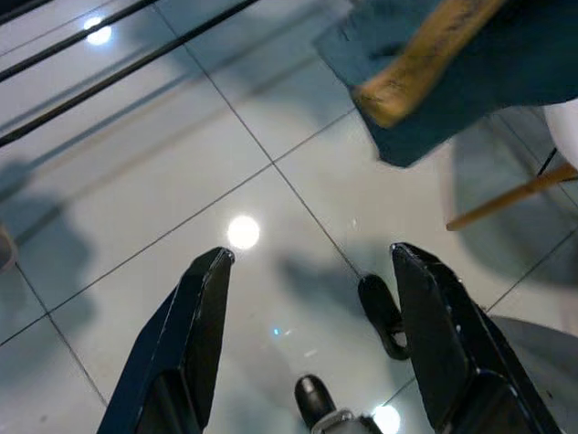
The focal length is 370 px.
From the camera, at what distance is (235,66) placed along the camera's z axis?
85.1cm

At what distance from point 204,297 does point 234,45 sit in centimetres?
88.6

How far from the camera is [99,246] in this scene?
745mm

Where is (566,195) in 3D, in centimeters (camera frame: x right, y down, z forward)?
(67.4, -5.3, 89.5)

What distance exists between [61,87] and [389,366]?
895 millimetres

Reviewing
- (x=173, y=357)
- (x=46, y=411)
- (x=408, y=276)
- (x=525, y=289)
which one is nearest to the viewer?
(x=173, y=357)

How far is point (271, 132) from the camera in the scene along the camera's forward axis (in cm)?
82.9

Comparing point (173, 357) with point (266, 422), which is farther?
point (266, 422)

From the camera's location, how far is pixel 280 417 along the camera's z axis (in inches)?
27.41

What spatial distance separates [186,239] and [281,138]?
300 millimetres

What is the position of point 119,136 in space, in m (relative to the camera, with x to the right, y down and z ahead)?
(-0.359, -0.170, 0.790)

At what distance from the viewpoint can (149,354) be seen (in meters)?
0.07

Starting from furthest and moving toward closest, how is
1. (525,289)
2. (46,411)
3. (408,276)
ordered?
(525,289) > (46,411) > (408,276)

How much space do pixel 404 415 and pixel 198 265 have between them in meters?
0.78

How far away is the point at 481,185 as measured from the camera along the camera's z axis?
0.87 metres

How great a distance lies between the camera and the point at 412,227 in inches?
32.52

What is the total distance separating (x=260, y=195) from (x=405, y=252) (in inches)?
27.73

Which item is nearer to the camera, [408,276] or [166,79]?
[408,276]

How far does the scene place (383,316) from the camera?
74.0cm

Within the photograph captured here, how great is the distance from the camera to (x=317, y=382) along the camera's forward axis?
2.332 ft

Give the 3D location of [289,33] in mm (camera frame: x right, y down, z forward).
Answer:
(2, -434, 878)

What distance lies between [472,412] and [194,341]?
0.06 metres

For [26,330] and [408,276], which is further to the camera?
[26,330]
